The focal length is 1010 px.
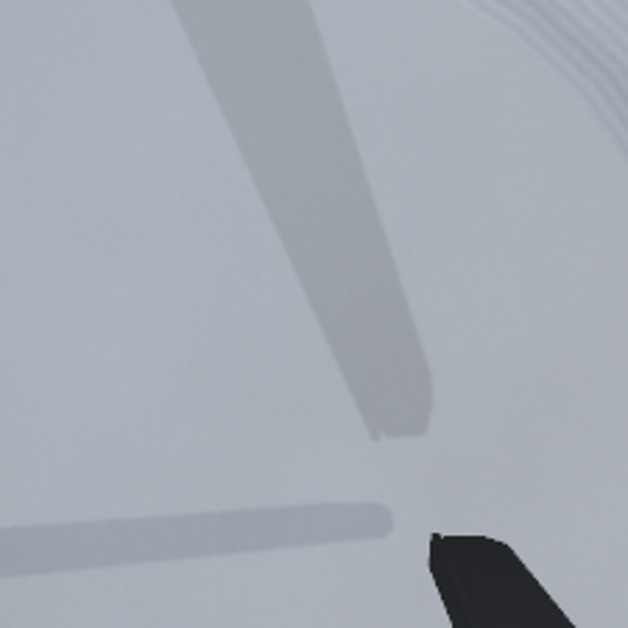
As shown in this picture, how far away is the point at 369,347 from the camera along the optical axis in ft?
0.39

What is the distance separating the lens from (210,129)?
4.28 inches

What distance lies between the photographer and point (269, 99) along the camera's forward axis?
0.358 ft

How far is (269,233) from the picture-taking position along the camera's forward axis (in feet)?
0.37

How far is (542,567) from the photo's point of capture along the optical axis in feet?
0.43

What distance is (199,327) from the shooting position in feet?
0.38

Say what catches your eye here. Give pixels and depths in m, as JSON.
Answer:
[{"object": "plate", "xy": [157, 174], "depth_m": 0.109}]
